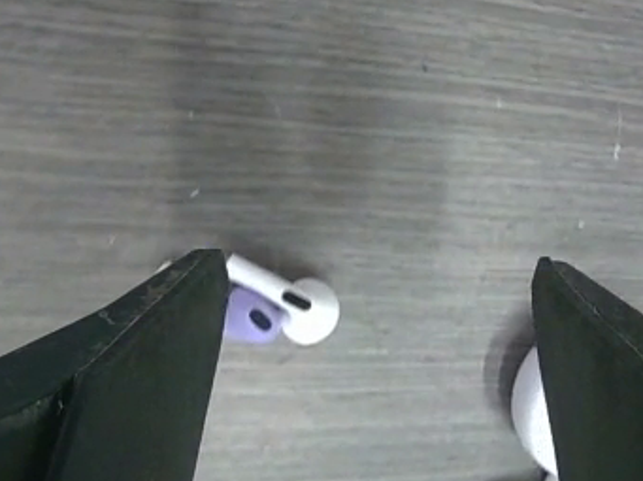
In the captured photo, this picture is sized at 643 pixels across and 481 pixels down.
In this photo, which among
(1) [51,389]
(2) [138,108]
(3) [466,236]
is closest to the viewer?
(1) [51,389]

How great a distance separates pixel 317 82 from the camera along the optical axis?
7.14 inches

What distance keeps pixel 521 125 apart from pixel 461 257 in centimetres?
4.0

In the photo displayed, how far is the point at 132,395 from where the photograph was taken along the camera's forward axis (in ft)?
0.326

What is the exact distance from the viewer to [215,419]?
204mm

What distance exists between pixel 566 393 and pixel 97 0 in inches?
5.09

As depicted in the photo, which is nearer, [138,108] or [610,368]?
[610,368]

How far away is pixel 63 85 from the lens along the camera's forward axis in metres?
0.172

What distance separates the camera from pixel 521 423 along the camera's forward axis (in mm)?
209

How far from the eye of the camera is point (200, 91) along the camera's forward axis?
0.177m

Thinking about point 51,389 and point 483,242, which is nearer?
point 51,389

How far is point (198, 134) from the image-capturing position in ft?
0.591

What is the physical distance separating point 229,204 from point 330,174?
0.027m

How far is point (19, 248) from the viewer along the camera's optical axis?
0.181m

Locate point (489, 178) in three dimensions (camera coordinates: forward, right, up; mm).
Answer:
(197, 46, 17)

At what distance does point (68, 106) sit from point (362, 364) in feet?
0.332

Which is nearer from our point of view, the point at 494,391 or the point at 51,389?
the point at 51,389

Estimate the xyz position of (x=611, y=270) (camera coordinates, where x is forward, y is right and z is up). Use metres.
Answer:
(0.213, 0.086, -0.009)

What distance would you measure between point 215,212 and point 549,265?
0.087 metres

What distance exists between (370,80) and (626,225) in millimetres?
89

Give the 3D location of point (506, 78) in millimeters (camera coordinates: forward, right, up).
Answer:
(190, 49, 43)

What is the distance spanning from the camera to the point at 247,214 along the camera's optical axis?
18.8cm

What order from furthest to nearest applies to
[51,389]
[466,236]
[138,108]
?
[466,236], [138,108], [51,389]
